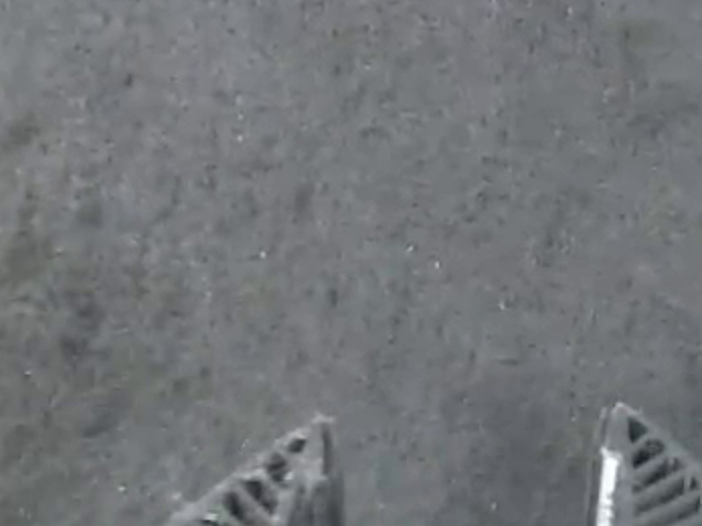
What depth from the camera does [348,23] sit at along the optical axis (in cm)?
18.3

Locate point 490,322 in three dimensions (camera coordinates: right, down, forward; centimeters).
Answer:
(2.5, 1.1, 16.1)

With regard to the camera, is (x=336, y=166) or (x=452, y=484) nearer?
(x=452, y=484)

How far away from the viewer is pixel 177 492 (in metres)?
0.157

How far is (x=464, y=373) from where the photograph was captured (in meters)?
0.159

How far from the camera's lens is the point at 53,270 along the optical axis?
0.172 m

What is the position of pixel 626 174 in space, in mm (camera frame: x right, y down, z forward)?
(51, -16, 167)

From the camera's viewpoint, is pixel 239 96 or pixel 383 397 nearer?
pixel 383 397

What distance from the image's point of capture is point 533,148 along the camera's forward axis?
0.171m

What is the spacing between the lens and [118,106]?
0.182 meters

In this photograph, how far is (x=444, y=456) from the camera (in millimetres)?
154

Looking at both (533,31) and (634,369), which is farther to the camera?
(533,31)

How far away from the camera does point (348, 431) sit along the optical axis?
0.516 ft

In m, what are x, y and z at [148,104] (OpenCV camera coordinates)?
(-0.038, -0.030, 0.181)

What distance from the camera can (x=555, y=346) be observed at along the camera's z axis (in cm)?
15.8

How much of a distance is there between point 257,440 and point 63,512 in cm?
3.4

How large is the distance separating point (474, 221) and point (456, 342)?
0.91 inches

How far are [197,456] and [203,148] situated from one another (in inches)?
2.27

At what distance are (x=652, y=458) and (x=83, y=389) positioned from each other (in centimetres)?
9.8

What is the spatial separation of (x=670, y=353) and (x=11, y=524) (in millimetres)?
117

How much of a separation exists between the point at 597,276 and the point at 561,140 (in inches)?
1.07
